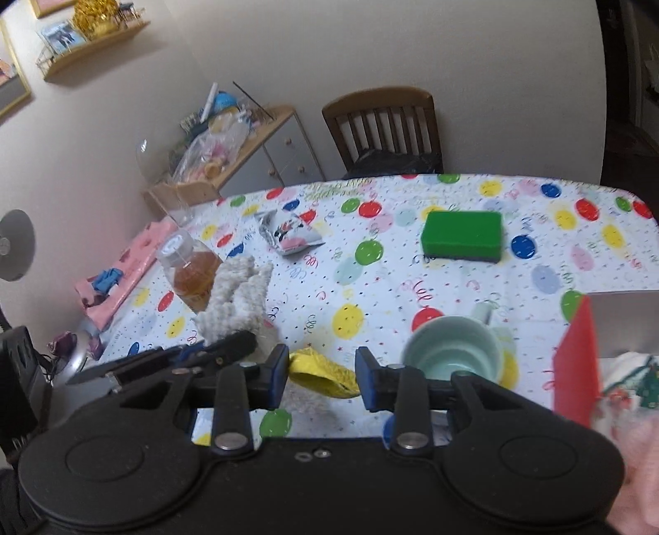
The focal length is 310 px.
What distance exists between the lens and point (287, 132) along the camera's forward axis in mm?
1082

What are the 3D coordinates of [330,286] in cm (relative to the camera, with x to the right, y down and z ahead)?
(0.1, 2.5, 41.3)

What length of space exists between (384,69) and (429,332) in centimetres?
100.5

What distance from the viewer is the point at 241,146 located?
0.87 m

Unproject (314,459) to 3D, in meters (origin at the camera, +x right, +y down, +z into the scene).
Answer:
(-0.003, 0.040, 0.055)

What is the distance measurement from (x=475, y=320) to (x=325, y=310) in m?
0.20

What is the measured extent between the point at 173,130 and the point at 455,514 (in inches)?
47.01

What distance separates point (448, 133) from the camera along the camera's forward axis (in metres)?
1.01

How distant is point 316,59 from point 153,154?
660mm

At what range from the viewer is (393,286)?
1.232ft

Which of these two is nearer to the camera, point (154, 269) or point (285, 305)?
point (285, 305)

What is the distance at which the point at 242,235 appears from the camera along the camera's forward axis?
0.59 m

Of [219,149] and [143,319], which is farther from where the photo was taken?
[219,149]

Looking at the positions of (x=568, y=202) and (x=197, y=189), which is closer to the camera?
(x=568, y=202)

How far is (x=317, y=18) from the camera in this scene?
815 mm

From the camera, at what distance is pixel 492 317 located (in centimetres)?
29.8

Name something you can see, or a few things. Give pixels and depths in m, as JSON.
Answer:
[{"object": "yellow cloth", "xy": [324, 371], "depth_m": 0.142}, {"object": "pink cloth", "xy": [139, 257], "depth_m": 0.702}, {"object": "red box", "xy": [576, 363], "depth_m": 0.170}, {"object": "wooden chair", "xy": [384, 127], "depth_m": 1.075}, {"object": "green sponge", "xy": [462, 234], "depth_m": 0.355}, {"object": "snack packet", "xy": [289, 234], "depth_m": 0.475}]

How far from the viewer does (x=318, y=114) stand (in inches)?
44.08
